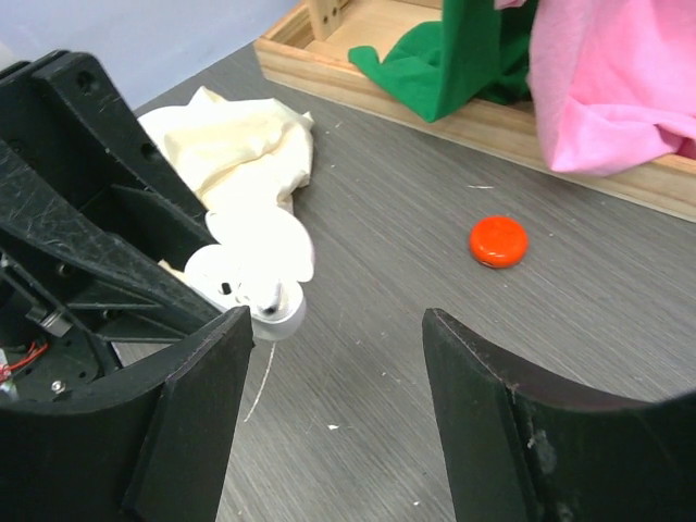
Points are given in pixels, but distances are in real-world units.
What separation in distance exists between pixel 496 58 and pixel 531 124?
0.222 ft

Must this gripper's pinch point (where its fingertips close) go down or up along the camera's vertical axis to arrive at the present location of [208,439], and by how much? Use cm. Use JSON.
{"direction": "down", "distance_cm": 2.5}

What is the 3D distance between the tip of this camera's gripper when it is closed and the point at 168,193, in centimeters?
8.6

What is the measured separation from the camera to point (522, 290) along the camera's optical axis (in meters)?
0.36

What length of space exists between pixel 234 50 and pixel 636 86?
555 mm

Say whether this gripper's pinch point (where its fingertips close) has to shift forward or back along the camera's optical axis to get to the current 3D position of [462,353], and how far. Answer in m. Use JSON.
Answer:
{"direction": "back", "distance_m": 0.048}

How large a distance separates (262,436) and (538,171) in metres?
0.36

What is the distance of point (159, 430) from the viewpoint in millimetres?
77

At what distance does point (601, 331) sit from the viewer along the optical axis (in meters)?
0.34

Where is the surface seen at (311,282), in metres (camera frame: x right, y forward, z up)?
(-0.029, 0.401, -0.015)

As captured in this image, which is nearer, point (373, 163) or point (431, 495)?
point (431, 495)

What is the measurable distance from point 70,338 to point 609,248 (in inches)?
19.51

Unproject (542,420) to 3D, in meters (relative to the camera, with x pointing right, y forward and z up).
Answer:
(0.029, 0.062, -0.023)

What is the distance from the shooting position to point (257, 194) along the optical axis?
39.2 cm

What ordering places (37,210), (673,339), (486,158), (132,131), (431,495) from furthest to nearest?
(486,158) → (673,339) → (431,495) → (132,131) → (37,210)

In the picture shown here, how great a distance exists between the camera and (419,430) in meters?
0.32

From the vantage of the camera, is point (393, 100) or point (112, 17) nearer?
point (393, 100)

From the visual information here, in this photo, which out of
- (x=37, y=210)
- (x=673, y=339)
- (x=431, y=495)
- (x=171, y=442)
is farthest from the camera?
(x=673, y=339)

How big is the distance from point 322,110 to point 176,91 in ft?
0.74

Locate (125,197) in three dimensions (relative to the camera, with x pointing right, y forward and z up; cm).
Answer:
(-9.2, 18.1, 2.9)

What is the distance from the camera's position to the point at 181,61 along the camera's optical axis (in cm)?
63.5

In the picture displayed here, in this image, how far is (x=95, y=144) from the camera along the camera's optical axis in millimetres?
163

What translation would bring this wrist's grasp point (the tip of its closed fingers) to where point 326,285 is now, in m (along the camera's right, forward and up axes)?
(-0.012, 0.247, 0.000)

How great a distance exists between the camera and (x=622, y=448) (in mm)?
48

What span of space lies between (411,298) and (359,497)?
0.534ft

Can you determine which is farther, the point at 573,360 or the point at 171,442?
the point at 573,360

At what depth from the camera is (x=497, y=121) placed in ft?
1.35
